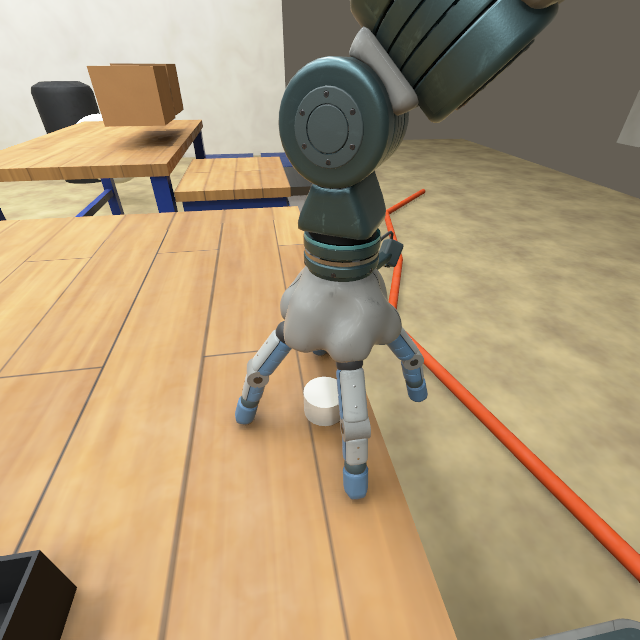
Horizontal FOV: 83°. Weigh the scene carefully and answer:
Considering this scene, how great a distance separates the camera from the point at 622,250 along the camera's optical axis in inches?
102.65

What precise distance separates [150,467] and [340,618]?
205 millimetres

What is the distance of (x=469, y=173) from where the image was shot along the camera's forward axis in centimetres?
446.1

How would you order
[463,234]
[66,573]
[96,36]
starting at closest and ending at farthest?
[66,573], [463,234], [96,36]

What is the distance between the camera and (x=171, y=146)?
1862mm

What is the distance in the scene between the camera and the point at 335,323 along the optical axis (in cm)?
27.7

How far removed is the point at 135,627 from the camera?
0.785 feet

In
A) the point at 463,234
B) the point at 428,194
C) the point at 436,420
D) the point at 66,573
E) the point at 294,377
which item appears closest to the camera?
the point at 66,573

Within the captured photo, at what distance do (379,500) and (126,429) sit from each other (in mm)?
260

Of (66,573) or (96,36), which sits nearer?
(66,573)

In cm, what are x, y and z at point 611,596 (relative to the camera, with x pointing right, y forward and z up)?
(73.2, 90.3, -69.5)

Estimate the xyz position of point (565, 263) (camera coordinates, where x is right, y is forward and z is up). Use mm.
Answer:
(1660, 2431, 382)

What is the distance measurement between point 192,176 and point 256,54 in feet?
13.223

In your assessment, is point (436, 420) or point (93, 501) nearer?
point (93, 501)

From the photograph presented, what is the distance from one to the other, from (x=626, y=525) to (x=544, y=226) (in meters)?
2.578

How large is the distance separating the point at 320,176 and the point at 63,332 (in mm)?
466

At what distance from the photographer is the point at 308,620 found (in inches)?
9.55

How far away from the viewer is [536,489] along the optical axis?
3.711ft

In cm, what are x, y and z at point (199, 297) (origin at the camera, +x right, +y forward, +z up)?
(-19.4, 57.9, 3.6)

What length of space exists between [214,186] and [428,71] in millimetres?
1518

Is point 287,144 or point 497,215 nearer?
point 287,144

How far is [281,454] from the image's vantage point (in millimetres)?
346

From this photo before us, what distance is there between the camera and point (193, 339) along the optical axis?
0.490 m
